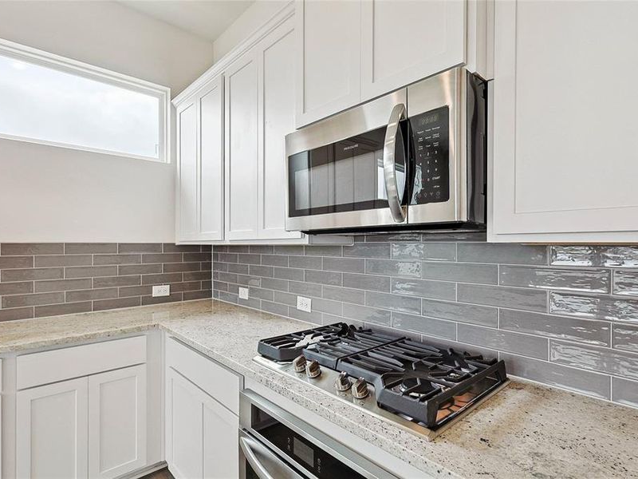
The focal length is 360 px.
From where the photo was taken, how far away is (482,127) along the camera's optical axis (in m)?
1.07

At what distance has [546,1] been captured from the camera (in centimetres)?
93

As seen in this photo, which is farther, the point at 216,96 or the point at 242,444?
the point at 216,96

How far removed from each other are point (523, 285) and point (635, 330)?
292 millimetres

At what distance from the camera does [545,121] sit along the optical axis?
3.05 ft

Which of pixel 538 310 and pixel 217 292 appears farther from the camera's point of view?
pixel 217 292

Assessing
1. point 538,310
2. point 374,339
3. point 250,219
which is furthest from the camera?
point 250,219

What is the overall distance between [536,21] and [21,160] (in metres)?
2.62

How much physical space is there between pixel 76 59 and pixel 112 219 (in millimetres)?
1067

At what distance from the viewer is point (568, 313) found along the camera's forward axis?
1125 millimetres

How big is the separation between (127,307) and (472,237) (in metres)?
2.30

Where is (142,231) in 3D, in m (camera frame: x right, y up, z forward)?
(-1.28, 0.06, 2.59)

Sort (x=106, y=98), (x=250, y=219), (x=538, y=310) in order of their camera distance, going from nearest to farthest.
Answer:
(x=538, y=310) → (x=250, y=219) → (x=106, y=98)

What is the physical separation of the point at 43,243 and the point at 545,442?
264 cm

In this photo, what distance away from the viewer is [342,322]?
5.83 feet

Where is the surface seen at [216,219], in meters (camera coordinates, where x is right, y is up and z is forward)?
(-0.65, 0.12, 2.27)

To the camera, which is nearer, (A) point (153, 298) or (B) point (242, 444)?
(B) point (242, 444)

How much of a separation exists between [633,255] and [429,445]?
30.5 inches

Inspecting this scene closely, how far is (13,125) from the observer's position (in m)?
2.14

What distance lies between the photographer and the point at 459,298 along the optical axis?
4.51 feet

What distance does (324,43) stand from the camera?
4.75ft

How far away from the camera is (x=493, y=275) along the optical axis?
1.28 metres

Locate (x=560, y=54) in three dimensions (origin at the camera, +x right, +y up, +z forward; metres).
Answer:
(0.59, 0.45, 0.91)
